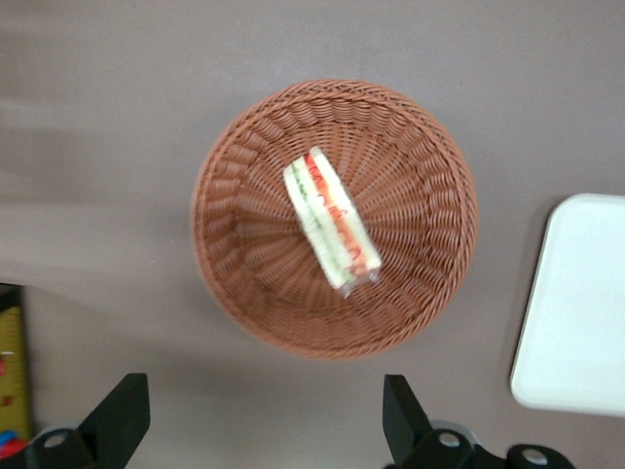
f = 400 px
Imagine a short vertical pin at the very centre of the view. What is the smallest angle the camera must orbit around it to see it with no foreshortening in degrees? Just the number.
78

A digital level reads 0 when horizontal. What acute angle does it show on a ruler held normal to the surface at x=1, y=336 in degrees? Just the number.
2

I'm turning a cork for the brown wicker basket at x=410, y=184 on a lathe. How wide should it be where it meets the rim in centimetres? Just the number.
27.4

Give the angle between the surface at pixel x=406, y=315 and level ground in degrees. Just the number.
57

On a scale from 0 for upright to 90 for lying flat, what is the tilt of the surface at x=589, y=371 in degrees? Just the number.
90

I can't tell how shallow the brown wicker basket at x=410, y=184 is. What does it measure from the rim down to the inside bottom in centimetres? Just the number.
4.5

